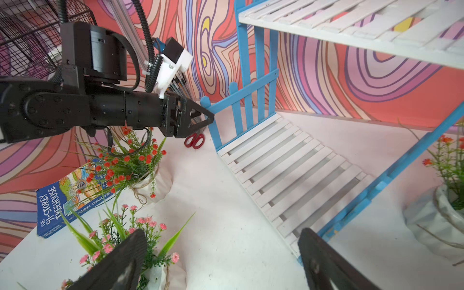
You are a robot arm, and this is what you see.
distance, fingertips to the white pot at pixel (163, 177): 33 cm
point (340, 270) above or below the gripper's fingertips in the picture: below
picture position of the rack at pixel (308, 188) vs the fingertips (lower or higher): higher
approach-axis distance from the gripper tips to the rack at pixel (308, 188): 20 cm
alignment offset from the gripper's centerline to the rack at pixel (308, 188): right 17 cm; down 14 cm
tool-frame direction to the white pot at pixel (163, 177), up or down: down
